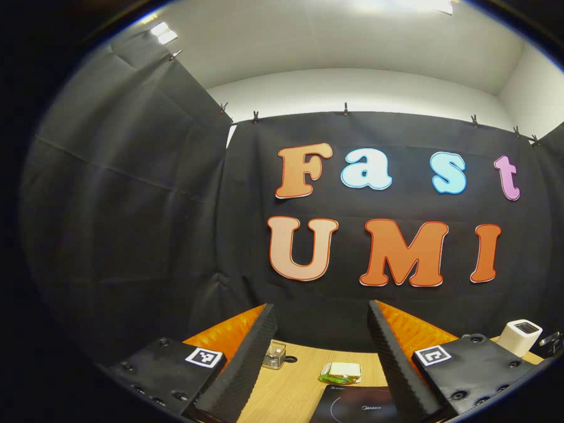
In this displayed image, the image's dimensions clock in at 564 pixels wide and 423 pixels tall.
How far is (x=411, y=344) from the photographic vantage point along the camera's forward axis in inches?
2.58

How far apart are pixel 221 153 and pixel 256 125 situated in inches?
10.04

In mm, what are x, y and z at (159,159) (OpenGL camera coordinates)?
(-457, 210, -614)

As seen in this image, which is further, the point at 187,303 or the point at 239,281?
the point at 239,281

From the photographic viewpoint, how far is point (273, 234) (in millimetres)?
867

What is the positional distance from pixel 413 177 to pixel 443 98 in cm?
145.2

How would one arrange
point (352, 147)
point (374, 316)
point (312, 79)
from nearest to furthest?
point (374, 316) < point (352, 147) < point (312, 79)

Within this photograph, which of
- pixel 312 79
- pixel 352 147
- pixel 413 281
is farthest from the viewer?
pixel 312 79

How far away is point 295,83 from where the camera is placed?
1.64m

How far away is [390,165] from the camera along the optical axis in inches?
28.33

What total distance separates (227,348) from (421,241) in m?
0.78

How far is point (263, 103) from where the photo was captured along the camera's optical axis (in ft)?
5.53

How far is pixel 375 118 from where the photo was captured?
0.78 m

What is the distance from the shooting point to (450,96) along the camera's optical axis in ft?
3.57

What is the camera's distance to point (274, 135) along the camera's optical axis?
96.1 cm

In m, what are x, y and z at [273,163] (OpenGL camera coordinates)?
(-0.043, 0.255, -0.925)

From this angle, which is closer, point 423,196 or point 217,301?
point 423,196

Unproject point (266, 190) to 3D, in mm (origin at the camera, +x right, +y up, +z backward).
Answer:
(-71, 107, -916)

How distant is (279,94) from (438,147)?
157.5cm

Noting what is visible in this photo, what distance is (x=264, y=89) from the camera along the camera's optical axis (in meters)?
1.75

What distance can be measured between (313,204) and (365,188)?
0.23 metres

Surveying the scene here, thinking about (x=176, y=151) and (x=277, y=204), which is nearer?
(x=176, y=151)

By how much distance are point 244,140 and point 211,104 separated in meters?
0.30
